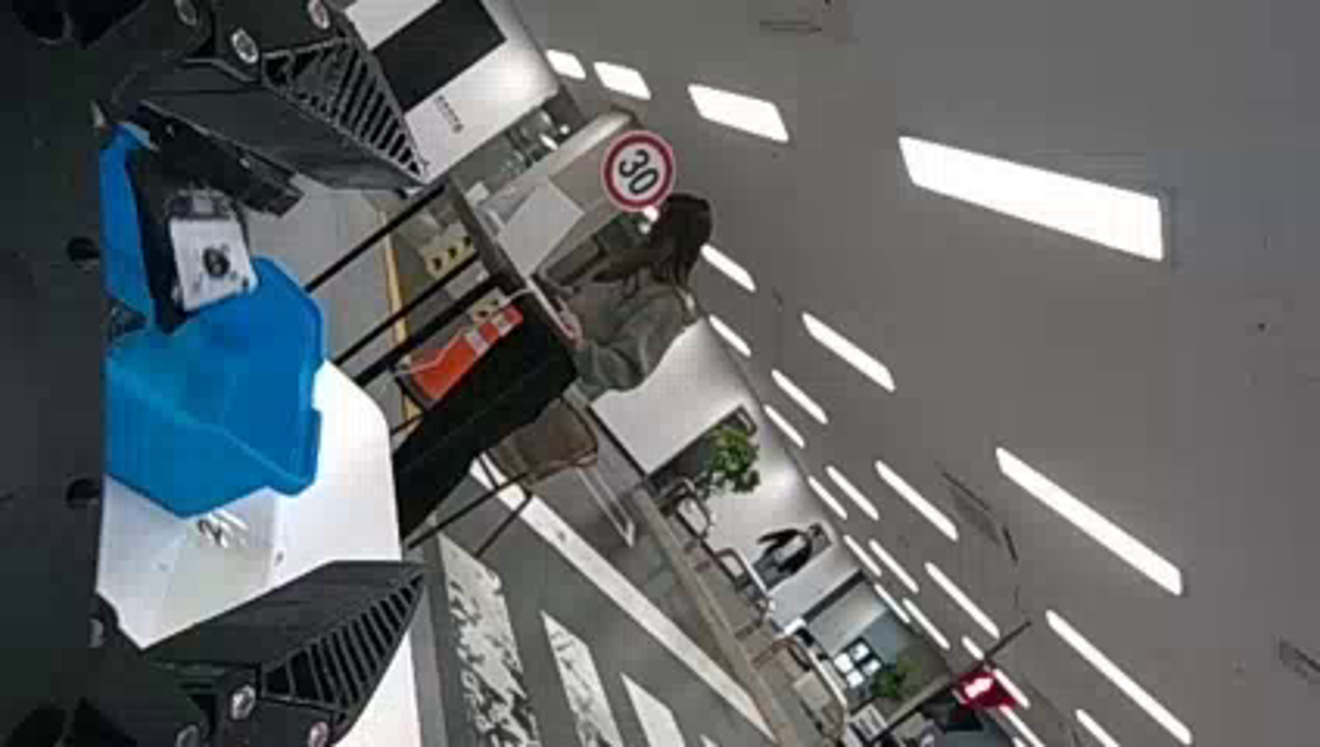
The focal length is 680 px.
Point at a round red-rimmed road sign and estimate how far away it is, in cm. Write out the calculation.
Pixel: (639, 166)
Opposite edges: (638, 132), (638, 210)
Size in the image = 210 - 132 = 78 px
Physical size ~ 43.1 cm
Distance = focal length * physical size / size in the image = 680 * 43.1 / 78 = 375.7 cm
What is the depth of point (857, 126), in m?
3.42
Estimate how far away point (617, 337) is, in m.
2.13
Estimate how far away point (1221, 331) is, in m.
2.30
